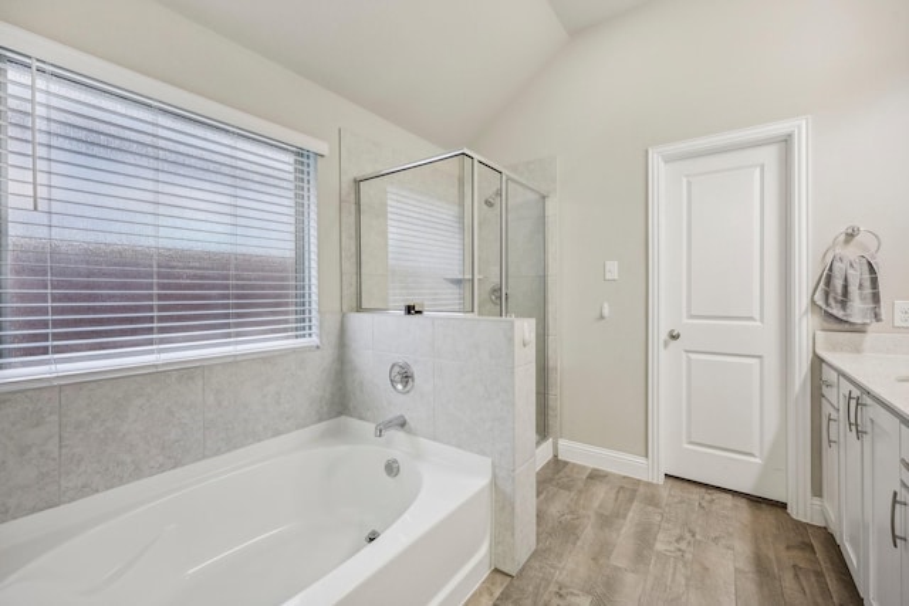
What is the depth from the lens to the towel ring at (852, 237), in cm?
182.4
